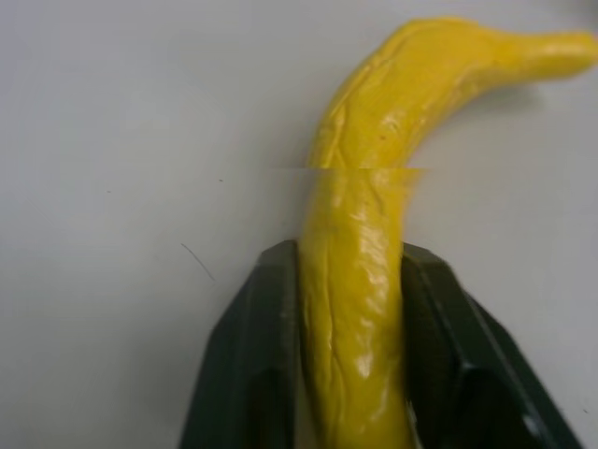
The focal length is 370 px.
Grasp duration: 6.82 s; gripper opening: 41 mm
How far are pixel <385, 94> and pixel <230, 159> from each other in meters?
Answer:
~0.051 m
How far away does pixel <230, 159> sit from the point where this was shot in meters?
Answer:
0.115 m.
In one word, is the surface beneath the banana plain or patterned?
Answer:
Plain
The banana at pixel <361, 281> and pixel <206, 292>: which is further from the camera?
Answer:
Probably pixel <206, 292>.
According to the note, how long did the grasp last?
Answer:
The grasp lasted 6.82 s.
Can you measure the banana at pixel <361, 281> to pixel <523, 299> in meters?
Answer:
Best guess: 0.056 m.
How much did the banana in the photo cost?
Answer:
Can't tell from the photo
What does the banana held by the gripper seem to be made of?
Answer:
It seems to be made of a shiny plastic or rubbery material.
